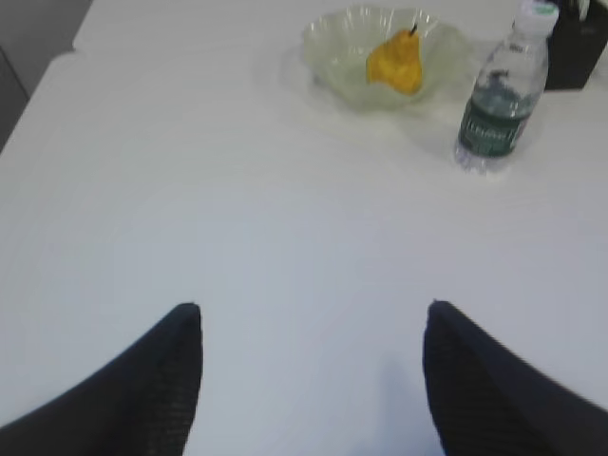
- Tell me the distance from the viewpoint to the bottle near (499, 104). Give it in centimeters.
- ~43.9 centimeters
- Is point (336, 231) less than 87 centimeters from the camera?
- yes
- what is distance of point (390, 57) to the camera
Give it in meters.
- ~0.558 meters
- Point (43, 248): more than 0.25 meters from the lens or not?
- yes
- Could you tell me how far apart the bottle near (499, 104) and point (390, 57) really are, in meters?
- ~0.166 meters
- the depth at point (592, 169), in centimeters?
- ~51.3 centimeters
